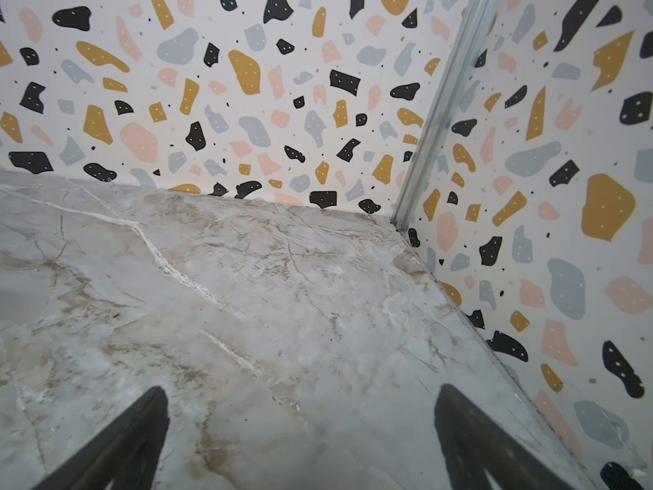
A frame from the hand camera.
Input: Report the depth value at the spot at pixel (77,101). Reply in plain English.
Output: The range from the camera to the spot at pixel (77,101) is 0.385 meters.
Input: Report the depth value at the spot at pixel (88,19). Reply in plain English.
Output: The range from the camera to the spot at pixel (88,19) is 0.345 meters.
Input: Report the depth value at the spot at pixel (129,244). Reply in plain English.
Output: The range from the camera to the spot at pixel (129,244) is 0.310 meters.
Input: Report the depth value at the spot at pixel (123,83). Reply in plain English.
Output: The range from the camera to the spot at pixel (123,83) is 0.389 meters.
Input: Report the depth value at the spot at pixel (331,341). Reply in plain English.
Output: The range from the camera to the spot at pixel (331,341) is 0.272 meters.
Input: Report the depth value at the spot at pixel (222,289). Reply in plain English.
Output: The range from the camera to the spot at pixel (222,289) is 0.291 meters.
